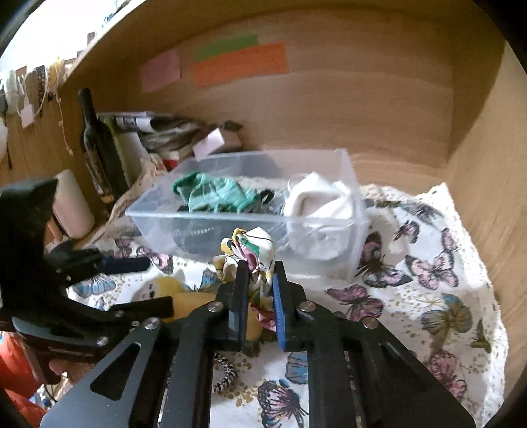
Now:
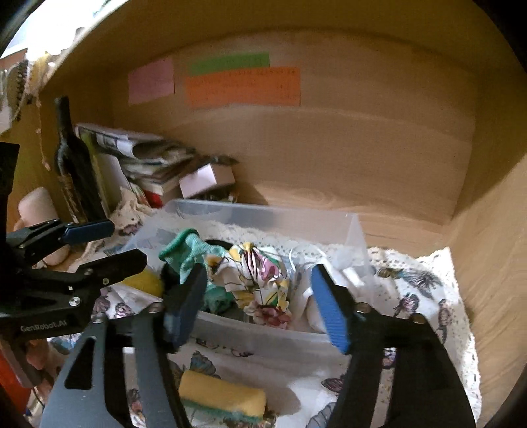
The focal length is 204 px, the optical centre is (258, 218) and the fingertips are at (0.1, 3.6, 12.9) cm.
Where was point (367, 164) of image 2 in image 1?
[357, 115]
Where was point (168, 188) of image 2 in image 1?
[183, 153]
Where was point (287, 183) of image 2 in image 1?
[288, 139]
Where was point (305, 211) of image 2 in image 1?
[301, 151]
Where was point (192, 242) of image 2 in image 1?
[201, 176]
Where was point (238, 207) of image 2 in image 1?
[244, 156]
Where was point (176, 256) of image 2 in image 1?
[187, 188]
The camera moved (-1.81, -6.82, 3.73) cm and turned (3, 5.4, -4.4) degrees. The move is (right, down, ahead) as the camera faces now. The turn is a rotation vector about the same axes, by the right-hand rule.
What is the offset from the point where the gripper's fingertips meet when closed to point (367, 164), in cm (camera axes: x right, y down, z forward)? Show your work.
In image 1: (357, 115)
Lens distortion: too large to triangulate
Depth by eye ≈ 28.2 cm
Right of the camera ≈ 17.4 cm
Down from the camera ≈ -8.5 cm
From the fingertips = (right, down, depth) − fingertips = (17.4, -8.5, 28.2) − (0.1, 3.6, 12.9) = (17.3, -12.1, 15.3) cm
Would the fingertips close on that exact spot? no
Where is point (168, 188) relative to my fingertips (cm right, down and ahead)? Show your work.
In image 1: (183, 153)
Lens distortion: too large to triangulate
Depth by eye ≈ 31.8 cm
Right of the camera ≈ -15.2 cm
Down from the camera ≈ -5.0 cm
From the fingertips = (right, down, depth) − fingertips = (-15.2, -5.0, 31.8) − (0.1, 3.6, 12.9) = (-15.3, -8.6, 18.9) cm
Would the fingertips close on that exact spot? no
